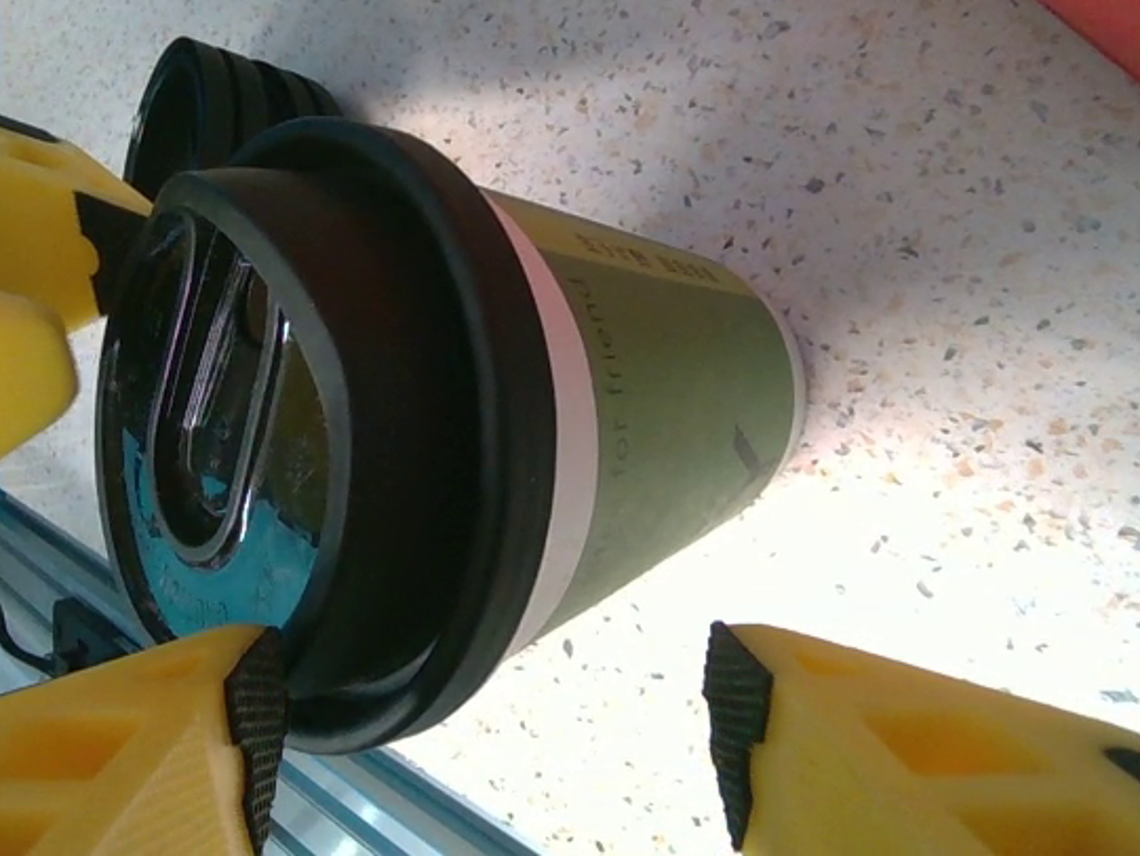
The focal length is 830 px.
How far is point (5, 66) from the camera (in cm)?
53.1
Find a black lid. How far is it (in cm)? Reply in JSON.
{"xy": [344, 239], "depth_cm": 9.4}
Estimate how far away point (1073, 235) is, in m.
0.15
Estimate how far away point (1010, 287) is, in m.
0.15
